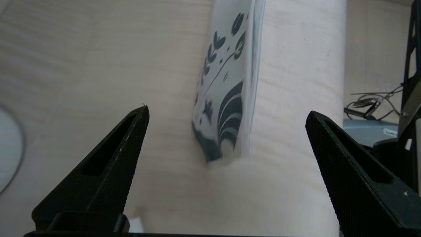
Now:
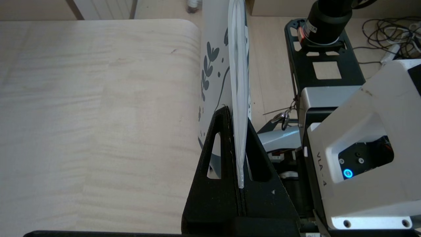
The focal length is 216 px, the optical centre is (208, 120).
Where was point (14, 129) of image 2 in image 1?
[141, 19]
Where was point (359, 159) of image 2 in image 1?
out of view
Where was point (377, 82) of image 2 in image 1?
out of view
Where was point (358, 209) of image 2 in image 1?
out of view
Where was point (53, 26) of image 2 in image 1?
out of view
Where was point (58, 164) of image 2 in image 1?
[186, 67]
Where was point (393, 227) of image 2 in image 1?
out of view
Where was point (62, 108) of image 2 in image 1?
[193, 10]
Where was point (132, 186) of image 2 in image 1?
[268, 113]
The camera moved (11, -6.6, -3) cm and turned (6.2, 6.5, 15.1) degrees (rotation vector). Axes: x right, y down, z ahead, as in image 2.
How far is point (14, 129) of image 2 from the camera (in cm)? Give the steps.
Match in image 1: (141, 19)
Lens distortion: small
With the camera's turn undone = (141, 19) rotated by (-6.2, -6.5, -15.1) degrees = (95, 66)
Shift in x = 95 - 14 = 81 px
Pixels from centre = 95 - 208 = -113 px
Depth = (focal length * move right - pixels from centre * move ahead) / shift = (216 * 11 - (-113) * (-3)) / 81 = (2376 - 339) / 81 = 2037 / 81 = 25.1 cm
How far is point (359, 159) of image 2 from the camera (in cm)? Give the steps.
Match in image 1: out of view, so can't triangulate
Estimated depth ≈ 41.1 cm
